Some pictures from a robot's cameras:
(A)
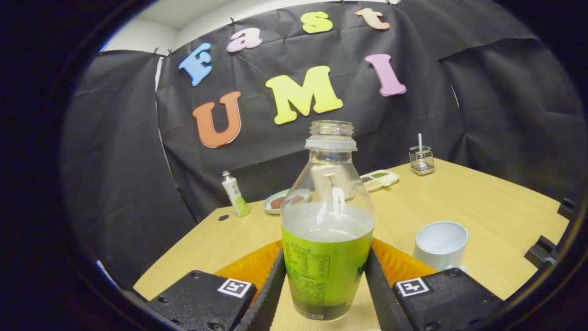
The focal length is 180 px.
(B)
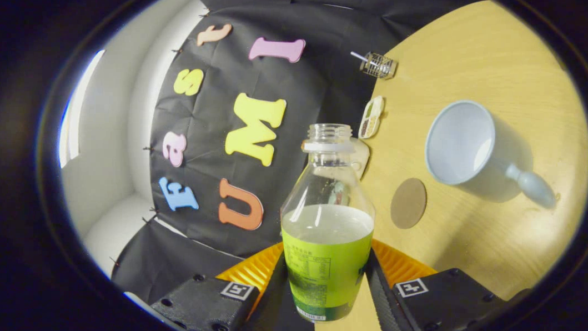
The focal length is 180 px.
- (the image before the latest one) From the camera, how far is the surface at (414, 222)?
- 31.9 centimetres, roughly.
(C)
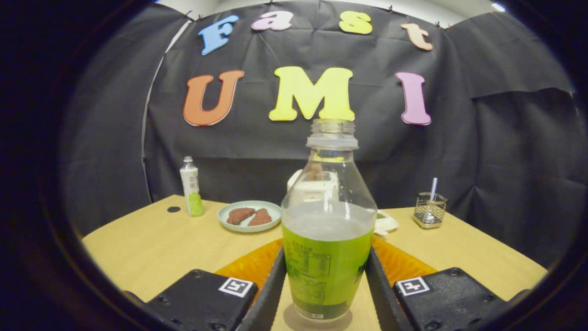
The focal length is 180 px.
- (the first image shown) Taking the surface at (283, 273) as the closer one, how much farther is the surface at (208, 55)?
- Estimated 73.6 centimetres.
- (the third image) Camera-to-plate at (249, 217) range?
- 52.1 centimetres.
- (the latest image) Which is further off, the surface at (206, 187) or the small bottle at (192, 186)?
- The surface at (206, 187) is further away.
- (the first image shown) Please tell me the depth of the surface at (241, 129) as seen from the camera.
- It's roughly 86.3 centimetres from the lens.
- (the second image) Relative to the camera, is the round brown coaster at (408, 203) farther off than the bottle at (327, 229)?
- Yes
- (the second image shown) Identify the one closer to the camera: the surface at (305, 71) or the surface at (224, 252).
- That's the surface at (305, 71).
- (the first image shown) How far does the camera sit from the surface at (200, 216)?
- Around 93.3 centimetres.
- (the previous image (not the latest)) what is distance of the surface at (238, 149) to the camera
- About 89.3 centimetres from the camera.
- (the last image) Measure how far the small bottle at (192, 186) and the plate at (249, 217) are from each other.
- ~21.2 centimetres
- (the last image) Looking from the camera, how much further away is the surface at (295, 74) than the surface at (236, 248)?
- The surface at (295, 74) sits 32.0 centimetres further back.
